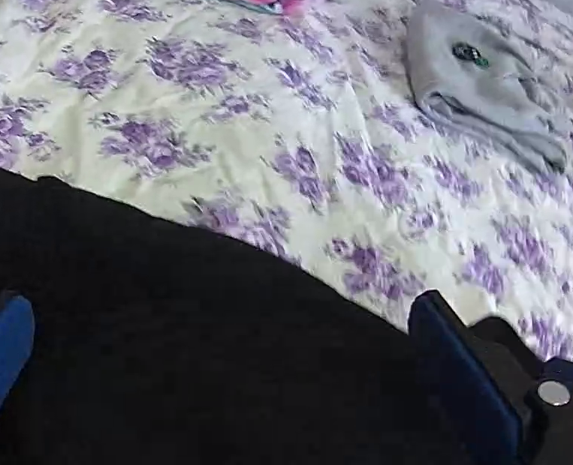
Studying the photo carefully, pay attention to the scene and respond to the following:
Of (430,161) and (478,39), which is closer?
(430,161)

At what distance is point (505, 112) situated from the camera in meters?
0.464

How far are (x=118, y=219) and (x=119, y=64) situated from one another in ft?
0.528

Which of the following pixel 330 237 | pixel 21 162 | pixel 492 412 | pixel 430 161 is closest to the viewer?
pixel 492 412

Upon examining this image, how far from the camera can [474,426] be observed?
0.082 metres

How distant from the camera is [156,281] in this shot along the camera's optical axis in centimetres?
16.5

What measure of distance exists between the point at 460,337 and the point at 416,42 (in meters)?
0.476

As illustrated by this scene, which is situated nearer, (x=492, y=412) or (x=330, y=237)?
(x=492, y=412)

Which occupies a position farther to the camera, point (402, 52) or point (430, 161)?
point (402, 52)

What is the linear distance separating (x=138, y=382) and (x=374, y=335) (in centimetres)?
11.0

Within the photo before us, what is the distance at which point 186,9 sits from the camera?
0.365 meters

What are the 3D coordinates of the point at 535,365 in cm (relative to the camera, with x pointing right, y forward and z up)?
(15.6, 25.0, -8.6)

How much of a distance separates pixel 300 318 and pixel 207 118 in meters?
0.147

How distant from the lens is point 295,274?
0.208m

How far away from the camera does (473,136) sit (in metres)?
0.461

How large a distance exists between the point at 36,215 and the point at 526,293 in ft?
1.090

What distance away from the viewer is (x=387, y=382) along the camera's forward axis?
18.9 cm

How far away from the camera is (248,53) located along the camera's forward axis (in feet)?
1.128

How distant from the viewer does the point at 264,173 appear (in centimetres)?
26.4

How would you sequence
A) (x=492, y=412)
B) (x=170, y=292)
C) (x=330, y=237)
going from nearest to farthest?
(x=492, y=412) → (x=170, y=292) → (x=330, y=237)

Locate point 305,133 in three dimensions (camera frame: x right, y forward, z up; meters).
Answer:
(0.014, 0.318, 0.069)

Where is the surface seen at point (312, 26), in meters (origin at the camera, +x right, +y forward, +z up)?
(0.031, 0.452, 0.214)

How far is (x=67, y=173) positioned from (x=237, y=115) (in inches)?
4.77
